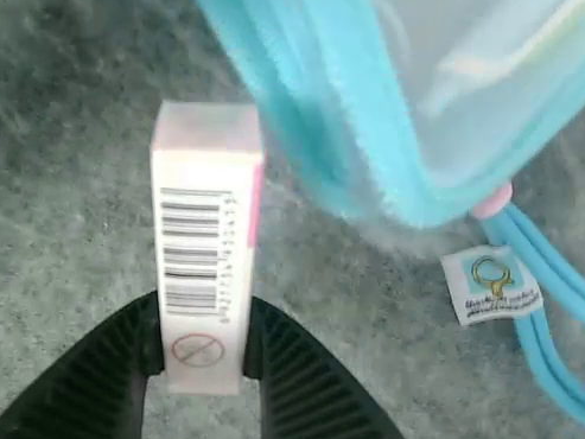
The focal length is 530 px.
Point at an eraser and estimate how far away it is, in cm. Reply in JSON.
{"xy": [204, 239], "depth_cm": 10.2}
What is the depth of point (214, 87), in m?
0.171
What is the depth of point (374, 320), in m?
0.195
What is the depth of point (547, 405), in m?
0.207
